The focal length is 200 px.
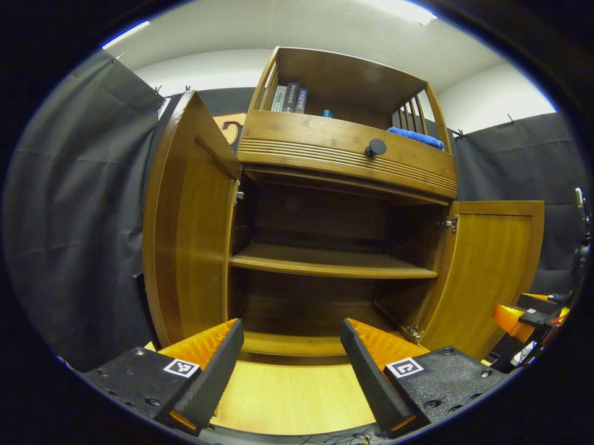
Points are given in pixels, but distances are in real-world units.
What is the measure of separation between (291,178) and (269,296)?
21.96 inches

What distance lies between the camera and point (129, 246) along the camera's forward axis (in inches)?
27.17

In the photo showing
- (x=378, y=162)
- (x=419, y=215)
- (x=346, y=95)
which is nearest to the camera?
(x=378, y=162)

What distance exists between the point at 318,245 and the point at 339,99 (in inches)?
28.60

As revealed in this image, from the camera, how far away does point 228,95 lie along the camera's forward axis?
0.88 m

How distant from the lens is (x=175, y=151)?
0.12m

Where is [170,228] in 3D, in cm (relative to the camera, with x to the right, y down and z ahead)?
(-9.8, 0.5, 13.1)

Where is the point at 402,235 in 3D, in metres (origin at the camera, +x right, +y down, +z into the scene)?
(0.374, 0.053, 0.632)

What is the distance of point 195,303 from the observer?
190 mm

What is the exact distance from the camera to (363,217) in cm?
75.1

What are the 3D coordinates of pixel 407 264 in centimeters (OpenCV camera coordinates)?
(33.6, 14.5, 52.4)

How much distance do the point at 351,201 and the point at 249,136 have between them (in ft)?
1.64

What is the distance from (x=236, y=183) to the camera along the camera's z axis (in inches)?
14.45

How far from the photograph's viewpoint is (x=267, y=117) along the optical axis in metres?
0.37

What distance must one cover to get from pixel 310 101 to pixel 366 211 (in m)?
0.59

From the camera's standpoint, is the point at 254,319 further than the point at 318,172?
Yes

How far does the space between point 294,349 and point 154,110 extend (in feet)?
4.78

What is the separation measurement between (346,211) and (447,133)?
0.49 metres

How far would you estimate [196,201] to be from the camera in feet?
0.61

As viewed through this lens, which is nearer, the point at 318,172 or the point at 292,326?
the point at 318,172

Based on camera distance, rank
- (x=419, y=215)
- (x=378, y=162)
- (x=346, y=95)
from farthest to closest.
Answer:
(x=346, y=95), (x=419, y=215), (x=378, y=162)

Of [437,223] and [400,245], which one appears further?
[400,245]

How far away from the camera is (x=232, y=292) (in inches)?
16.74
